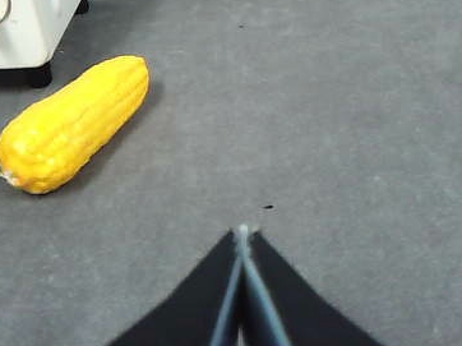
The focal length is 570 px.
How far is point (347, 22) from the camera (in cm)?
51.4
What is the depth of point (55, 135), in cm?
31.6
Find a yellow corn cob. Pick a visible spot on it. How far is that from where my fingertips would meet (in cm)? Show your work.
Where the fingertips would meet: pixel (247, 243), depth ≈ 13.4 cm
Yellow corn cob: pixel (51, 139), depth ≈ 31.3 cm
Forward = object depth − fingertip depth = 31.3 − 13.4 = 17.9 cm
Right of the fingertips ≈ -10.6 cm
Down from the fingertips ≈ -2.2 cm
Total distance = √(forward² + right² + down²) = √(17.9² + (-10.6)² + (-2.2)²) = 20.9 cm
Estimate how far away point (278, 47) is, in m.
0.477
